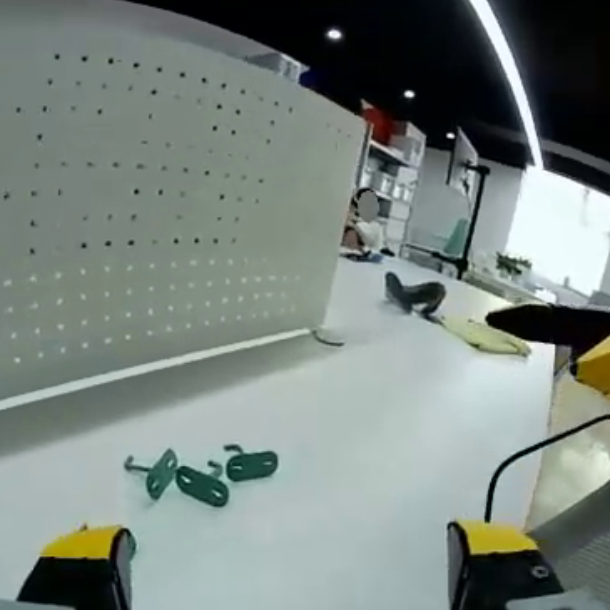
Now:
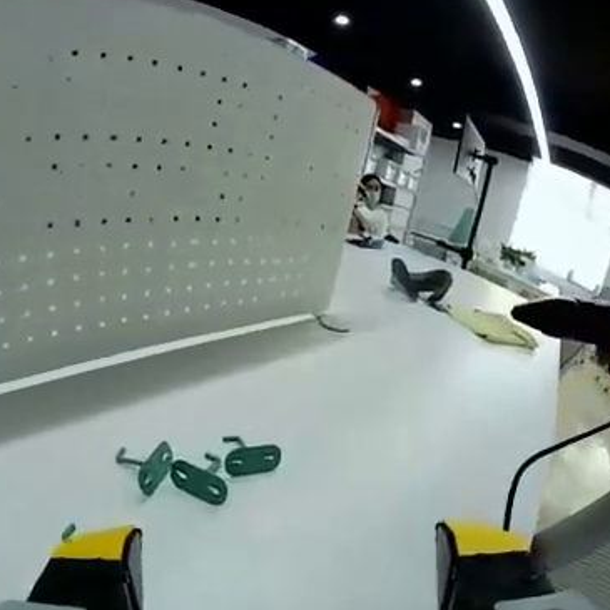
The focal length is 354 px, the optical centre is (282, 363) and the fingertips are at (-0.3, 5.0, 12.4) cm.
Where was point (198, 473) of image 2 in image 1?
[202, 478]
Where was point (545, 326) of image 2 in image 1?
[524, 332]
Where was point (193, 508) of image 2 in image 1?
[196, 512]
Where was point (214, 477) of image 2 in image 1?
[217, 481]
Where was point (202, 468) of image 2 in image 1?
[205, 473]
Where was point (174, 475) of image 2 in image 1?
[179, 480]
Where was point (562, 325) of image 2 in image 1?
[539, 329]
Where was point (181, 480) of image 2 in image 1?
[186, 484]
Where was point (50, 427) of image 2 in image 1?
[61, 437]
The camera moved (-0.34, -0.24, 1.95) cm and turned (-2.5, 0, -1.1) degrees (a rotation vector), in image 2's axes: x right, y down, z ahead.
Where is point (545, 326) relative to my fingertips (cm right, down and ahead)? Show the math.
Same point in image 1: (524, 332)
Lens distortion: too large to triangulate
Depth by eye ≈ 17.4 cm
Right of the camera ≈ 16.3 cm
Down from the camera ≈ -2.3 cm
From the fingertips = (right, down, depth) - fingertips = (16.3, -2.3, 17.4) - (-0.3, 5.0, 12.4) = (16.6, -7.3, 5.0) cm
Would the fingertips close on that exact spot? no
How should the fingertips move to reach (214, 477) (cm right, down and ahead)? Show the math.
Same point in image 1: (217, 481)
Lens distortion: too large to triangulate
Depth by eye ≈ 22.4 cm
Right of the camera ≈ -4.5 cm
Down from the camera ≈ 7.5 cm
From the fingertips = (right, down, depth) - fingertips = (-4.5, 7.5, 22.4) - (-0.3, 5.0, 12.4) = (-4.2, 2.5, 10.0) cm
Would the fingertips close on that exact spot? no
